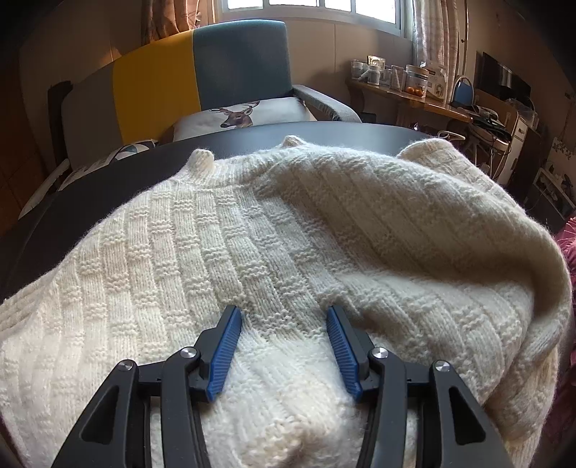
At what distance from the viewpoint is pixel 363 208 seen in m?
0.145

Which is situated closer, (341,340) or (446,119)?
(341,340)

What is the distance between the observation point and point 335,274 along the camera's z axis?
134 mm

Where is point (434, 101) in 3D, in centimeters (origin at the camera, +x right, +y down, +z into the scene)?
(75.3, -74.4, 71.8)

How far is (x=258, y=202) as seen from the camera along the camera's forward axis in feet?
0.600

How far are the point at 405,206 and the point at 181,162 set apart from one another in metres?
0.285

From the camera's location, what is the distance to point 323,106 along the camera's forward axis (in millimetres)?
523

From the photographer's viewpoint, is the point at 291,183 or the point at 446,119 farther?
the point at 446,119

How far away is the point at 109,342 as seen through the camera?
0.323 feet

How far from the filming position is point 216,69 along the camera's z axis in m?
0.616

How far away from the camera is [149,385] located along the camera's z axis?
0.062 meters

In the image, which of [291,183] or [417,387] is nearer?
[417,387]

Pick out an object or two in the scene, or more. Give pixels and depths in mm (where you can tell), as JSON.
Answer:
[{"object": "cream cable-knit sweater", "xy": [288, 234]}, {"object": "deer-print cushion", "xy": [244, 115], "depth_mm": 613}, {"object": "wooden desk", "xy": [406, 97], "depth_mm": 621}, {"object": "dark round table", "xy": [108, 187], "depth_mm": 259}]

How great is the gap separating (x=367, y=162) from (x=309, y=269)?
86 millimetres

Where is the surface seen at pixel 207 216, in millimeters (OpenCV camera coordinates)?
(-61, -28, 172)

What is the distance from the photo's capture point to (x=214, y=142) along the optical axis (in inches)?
12.51

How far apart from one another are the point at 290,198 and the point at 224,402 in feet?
0.490

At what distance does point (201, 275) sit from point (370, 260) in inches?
4.33
